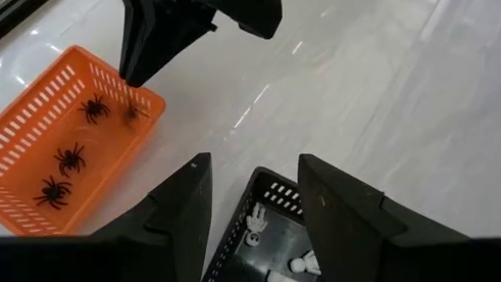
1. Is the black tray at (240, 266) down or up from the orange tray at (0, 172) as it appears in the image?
down
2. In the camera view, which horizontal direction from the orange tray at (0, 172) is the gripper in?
right
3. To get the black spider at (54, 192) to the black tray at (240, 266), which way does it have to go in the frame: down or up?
down
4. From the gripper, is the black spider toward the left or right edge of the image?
left
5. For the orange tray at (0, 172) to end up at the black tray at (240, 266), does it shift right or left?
right
